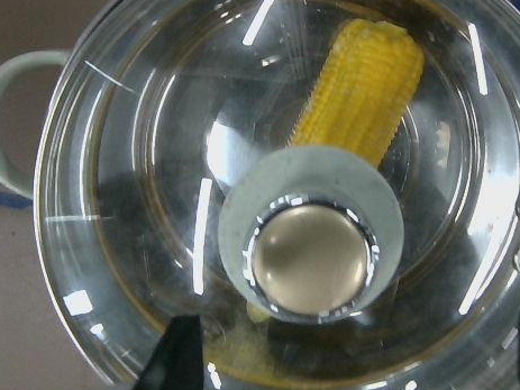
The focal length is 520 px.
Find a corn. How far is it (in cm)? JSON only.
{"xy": [368, 78], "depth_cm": 26.0}
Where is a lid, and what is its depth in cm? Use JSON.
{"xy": [186, 83], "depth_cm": 30.7}
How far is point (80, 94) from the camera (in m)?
0.22
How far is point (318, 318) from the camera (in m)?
0.18
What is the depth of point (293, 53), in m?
0.32
